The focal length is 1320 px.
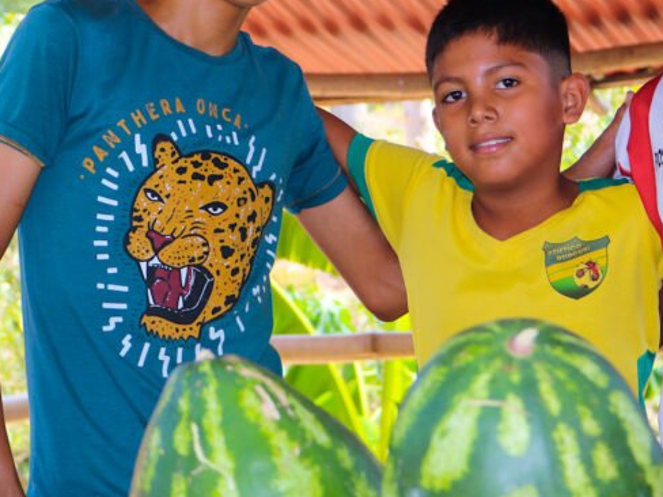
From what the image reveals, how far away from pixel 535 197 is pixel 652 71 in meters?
3.21

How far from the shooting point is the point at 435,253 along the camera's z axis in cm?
262

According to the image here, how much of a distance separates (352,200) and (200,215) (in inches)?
24.3

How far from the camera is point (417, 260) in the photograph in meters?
2.65

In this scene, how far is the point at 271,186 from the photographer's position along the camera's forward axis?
2323mm

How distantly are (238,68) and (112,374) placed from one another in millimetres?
580

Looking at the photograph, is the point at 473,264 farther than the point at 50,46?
Yes

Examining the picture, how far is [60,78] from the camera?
2065 mm

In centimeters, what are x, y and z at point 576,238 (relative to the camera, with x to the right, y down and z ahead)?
(47, -2, 248)

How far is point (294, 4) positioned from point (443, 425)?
532 centimetres

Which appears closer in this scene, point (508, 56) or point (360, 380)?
point (508, 56)

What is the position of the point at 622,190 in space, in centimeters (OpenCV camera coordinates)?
(57, -11, 253)

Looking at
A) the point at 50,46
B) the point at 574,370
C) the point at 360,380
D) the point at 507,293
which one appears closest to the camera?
the point at 574,370

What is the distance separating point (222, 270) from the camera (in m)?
2.18

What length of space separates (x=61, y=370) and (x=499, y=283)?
32.8 inches

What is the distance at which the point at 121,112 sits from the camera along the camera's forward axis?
214 cm

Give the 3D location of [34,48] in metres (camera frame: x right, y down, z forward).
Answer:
(-0.45, -0.31, 2.05)

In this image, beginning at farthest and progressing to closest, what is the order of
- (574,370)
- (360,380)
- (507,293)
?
(360,380) > (507,293) > (574,370)

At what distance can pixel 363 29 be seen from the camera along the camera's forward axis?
6.05 meters

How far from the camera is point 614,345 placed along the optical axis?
7.92ft

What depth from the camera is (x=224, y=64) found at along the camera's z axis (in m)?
2.32

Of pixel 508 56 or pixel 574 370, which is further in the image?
pixel 508 56

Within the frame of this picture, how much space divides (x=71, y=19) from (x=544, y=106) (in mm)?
965
